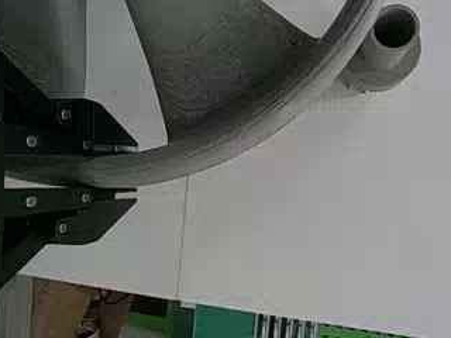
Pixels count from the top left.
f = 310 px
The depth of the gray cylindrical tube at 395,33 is 25.7 centimetres.
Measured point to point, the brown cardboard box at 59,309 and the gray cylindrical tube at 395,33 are 91.2 centimetres apart.
